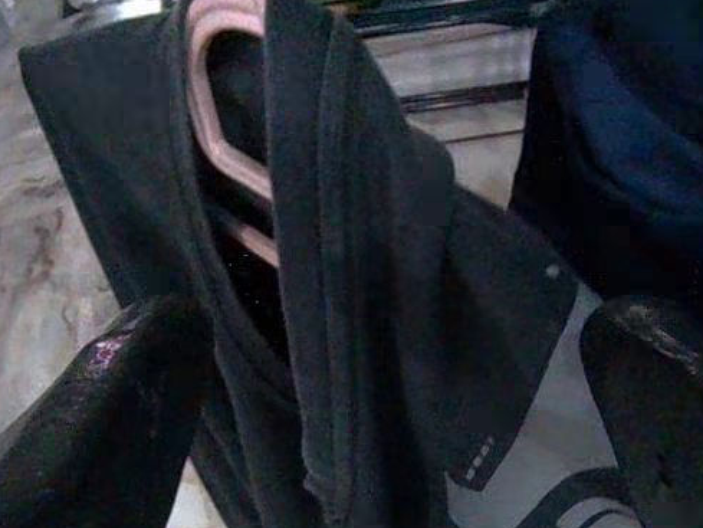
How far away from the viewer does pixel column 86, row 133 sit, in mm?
194 mm.
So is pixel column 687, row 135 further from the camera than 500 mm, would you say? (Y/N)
N.
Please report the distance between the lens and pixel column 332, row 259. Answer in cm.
10.4 cm.
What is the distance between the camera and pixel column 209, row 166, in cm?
15.8 cm.
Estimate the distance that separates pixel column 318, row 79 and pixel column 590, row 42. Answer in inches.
8.3 in.
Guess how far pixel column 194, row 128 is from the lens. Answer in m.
0.152 m.
